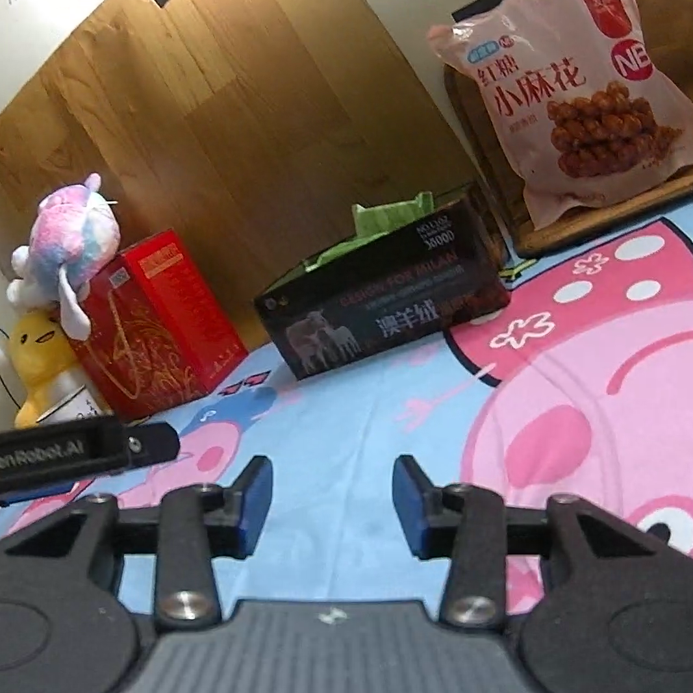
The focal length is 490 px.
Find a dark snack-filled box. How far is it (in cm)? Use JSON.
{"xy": [428, 277], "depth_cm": 34.6}
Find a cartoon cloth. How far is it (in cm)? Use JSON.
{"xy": [670, 371], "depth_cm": 18.0}
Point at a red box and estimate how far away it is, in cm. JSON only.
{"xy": [162, 344], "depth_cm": 55.6}
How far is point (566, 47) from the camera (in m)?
0.345
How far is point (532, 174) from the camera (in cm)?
42.5
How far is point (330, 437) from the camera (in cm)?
31.0
